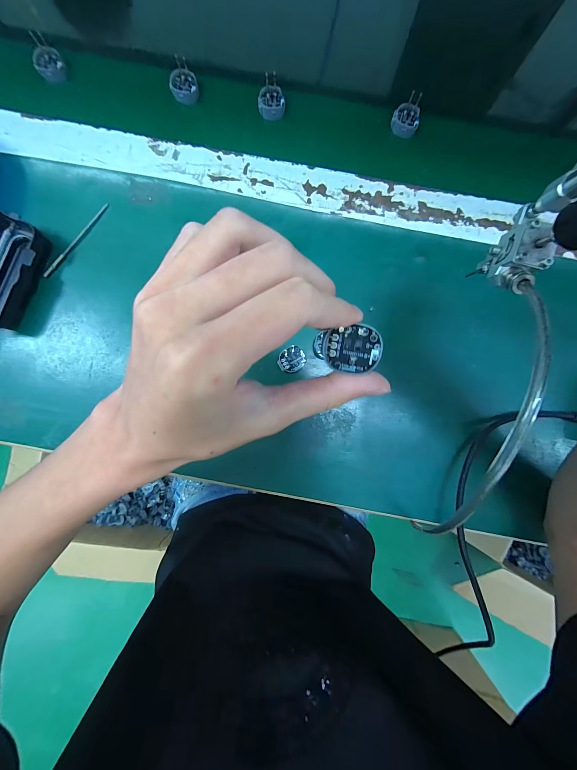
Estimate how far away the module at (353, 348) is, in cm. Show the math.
Edge pixels: (322, 348), (383, 348)
Real span ≈ 2.9 cm
Apparent span = 383 - 322 = 61 px
Focal length ≈ 290 px
Depth = focal length × real span / apparent span = 290 × 2.9 / 61 = 13.8 cm
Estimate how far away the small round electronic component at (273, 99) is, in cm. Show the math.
Edge pixels: (270, 73), (273, 121)
Real span ≈ 5.2 cm
Apparent span = √((273 - 270)² + (121 - 73)²) = 48 px
Depth = focal length × real span / apparent span = 290 × 5.2 / 48 = 31.4 cm
